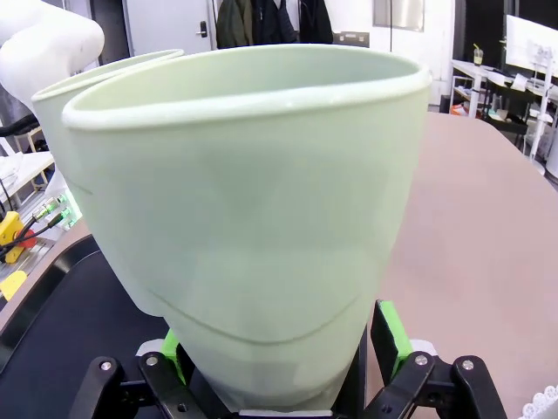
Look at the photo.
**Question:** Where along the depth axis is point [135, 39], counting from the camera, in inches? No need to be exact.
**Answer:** 134 inches.

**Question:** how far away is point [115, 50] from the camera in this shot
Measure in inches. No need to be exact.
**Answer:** 157 inches.

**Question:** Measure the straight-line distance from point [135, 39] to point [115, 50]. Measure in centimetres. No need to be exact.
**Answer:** 91 centimetres.

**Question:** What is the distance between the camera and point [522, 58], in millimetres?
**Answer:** 1689 millimetres.

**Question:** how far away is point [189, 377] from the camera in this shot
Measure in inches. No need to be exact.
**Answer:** 4 inches.

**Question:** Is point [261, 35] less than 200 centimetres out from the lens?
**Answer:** Nope.

